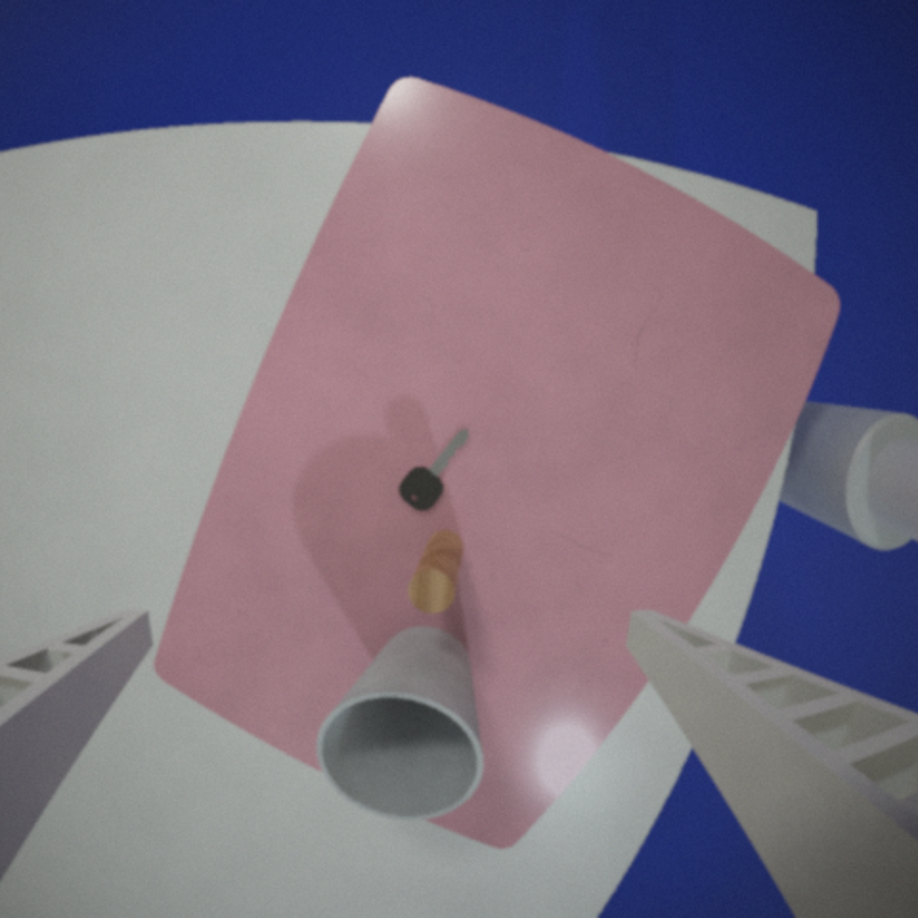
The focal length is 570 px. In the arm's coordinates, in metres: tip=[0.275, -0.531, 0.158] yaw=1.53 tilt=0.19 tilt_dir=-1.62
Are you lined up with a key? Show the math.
Key: pixel (429, 479)
Going straight down, the gripper lands at: (461, 467)
Error right in the image: about -0.019 m
Error up in the image: about -0.008 m
Image right, in the arm's axes = (cos(yaw), sin(yaw)) = (cos(1.53), sin(1.53)) = (0.041, 0.999)
Image up, in the arm's axes = (-sin(yaw), cos(yaw)) = (-0.999, 0.041)
Move = error right * image right + error up * image up = -0.019 * (0.041, 0.999) + (-0.008) * (-0.999, 0.041) = (0.007, -0.019) m
Target = tip + move = (0.275, -0.531) + (0.007, -0.019) = (0.282, -0.550) m
Length of the move = sqrt(0.007^2 + (-0.019)^2) = 0.02025 m
Lined up (within 0.02 m)? 0.02025 >= 0.02, so no
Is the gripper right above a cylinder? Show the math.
Cylinder: pixel (437, 572)
Going straight down, the gripper lands at: (461, 467)
Error right in the image: about -0.005 m
Error up in the image: about -0.040 m
Image right, in the arm's axes = (cos(yaw), sin(yaw)) = (cos(1.53), sin(1.53)) = (0.041, 0.999)
Image up, in the arm's axes = (-sin(yaw), cos(yaw)) = (-0.999, 0.041)
Move = error right * image right + error up * image up = -0.005 * (0.041, 0.999) + (-0.040) * (-0.999, 0.041) = (0.040, -0.007) m
Target = tip + move = (0.275, -0.531) + (0.040, -0.007) = (0.315, -0.538) m
Length of the move = sqrt(0.040^2 + (-0.007)^2) = 0.041 m
Lined up (within 0.02 m)? 0.041 >= 0.02, so no
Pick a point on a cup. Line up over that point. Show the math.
Cup: pixel (402, 735)
Going straight down, the gripper lands at: (461, 467)
Error right in the image: about -0.026 m
Error up in the image: about -0.165 m
Image right, in the arm's axes = (cos(yaw), sin(yaw)) = (cos(1.53), sin(1.53)) = (0.041, 0.999)
Image up, in the arm's axes = (-sin(yaw), cos(yaw)) = (-0.999, 0.041)
Move = error right * image right + error up * image up = -0.026 * (0.041, 0.999) + (-0.165) * (-0.999, 0.041) = (0.164, -0.033) m
Target = tip + move = (0.275, -0.531) + (0.164, -0.033) = (0.439, -0.564) m
Length of the move = sqrt(0.164^2 + (-0.033)^2) = 0.167 m
Already lined up (within 0.02 m)? 0.167 >= 0.02, so no
